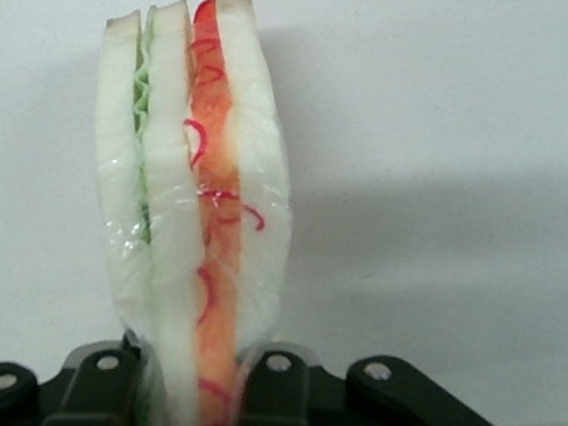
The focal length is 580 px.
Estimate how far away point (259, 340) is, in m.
0.118
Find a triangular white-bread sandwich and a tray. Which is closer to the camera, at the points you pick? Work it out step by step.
Triangular white-bread sandwich: pixel (193, 162), depth ≈ 13.7 cm
Tray: pixel (485, 0), depth ≈ 23.6 cm
Compare the depths: 13.7 < 23.6
Closer: triangular white-bread sandwich
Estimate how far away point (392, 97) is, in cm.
23.7
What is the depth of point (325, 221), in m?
0.239
